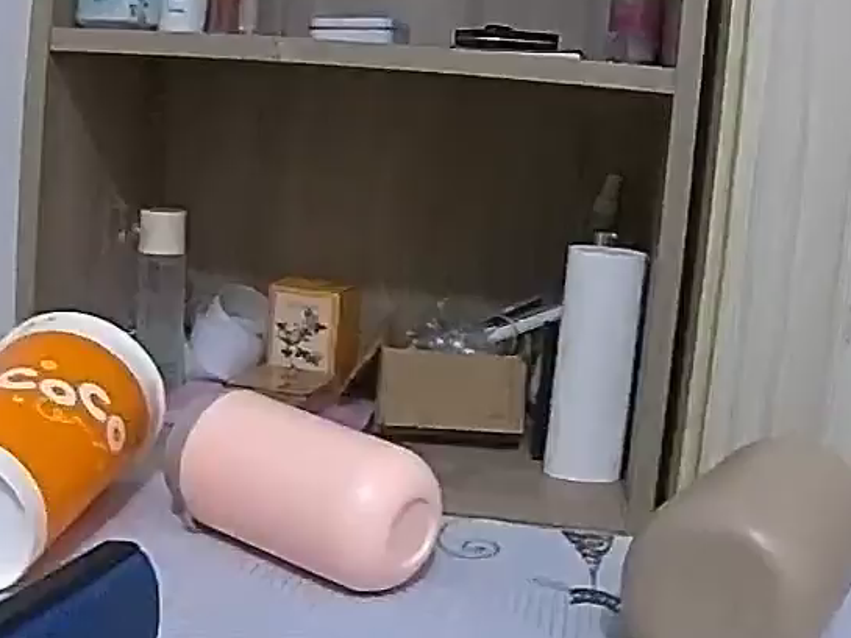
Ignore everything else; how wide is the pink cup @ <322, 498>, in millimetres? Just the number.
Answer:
59
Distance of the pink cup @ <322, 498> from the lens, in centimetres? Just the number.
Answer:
44.3
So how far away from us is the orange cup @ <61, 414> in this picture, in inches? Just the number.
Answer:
17.2
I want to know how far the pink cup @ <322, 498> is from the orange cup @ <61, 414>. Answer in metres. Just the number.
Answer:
0.110
